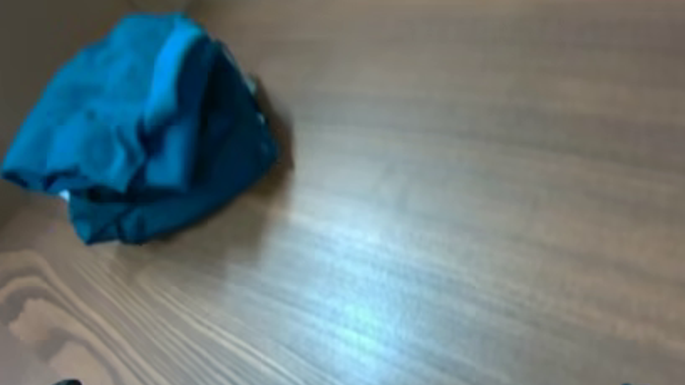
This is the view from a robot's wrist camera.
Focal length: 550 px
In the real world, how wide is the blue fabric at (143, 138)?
23.4 centimeters
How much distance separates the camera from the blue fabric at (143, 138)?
57.0 centimeters
